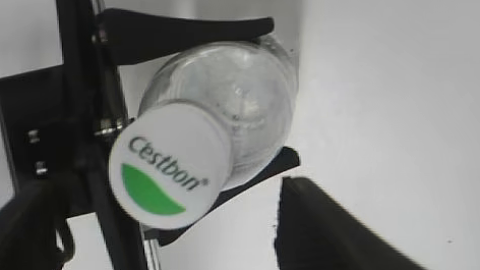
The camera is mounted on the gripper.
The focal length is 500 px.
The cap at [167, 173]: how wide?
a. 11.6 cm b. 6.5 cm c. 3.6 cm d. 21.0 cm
c
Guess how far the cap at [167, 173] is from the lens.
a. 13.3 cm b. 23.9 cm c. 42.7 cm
a
